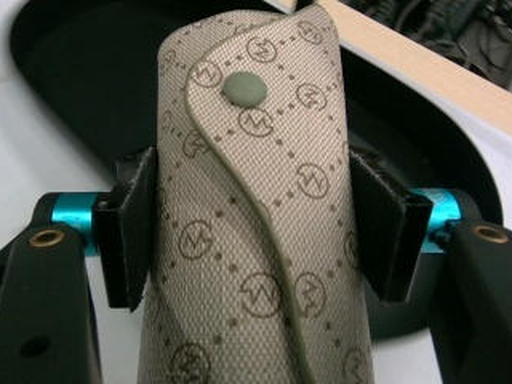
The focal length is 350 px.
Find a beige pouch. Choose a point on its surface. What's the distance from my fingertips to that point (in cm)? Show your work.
Where the fingertips would meet: pixel (245, 218), depth ~ 11.2 cm
Beige pouch: pixel (255, 317), depth ~ 7.5 cm
Ahead = object depth - fingertip depth = 7.5 - 11.2 = -3.7 cm
Right of the fingertips ~ -0.1 cm
Down from the fingertips ~ 1.9 cm
Total distance = sqrt(ahead**2 + right**2 + down**2) = sqrt((-3.7)**2 + (-0.1)**2 + 1.9**2) = 4.2 cm
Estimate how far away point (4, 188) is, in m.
0.178
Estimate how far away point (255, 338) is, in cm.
7.4
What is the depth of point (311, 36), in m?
0.106
